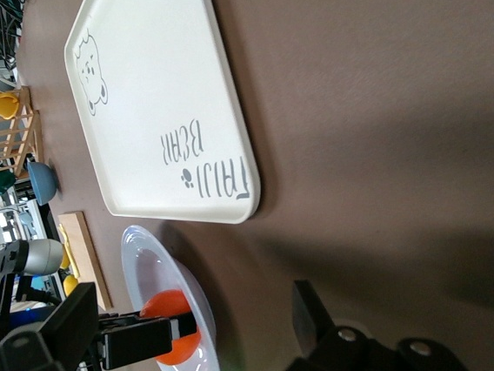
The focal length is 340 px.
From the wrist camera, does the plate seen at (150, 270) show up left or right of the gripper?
That's left.
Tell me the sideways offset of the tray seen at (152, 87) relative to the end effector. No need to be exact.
5 cm left, more or less.
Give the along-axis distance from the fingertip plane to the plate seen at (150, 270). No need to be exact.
25 cm.
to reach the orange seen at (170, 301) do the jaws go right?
No.
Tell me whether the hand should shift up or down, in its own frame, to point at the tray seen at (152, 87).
In gripper coordinates, pointing straight at the tray seen at (152, 87) requires the gripper to move up.
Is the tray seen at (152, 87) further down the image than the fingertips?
No.
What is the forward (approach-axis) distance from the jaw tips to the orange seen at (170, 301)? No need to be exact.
Around 18 cm forward.
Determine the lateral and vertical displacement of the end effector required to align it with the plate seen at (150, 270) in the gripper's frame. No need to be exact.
It's 7 cm left and 10 cm down in the gripper's frame.
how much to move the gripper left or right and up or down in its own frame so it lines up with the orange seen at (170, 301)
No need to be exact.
It's 4 cm left and 11 cm down.
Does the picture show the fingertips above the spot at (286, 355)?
Yes.
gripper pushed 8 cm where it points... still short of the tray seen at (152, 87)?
Yes.
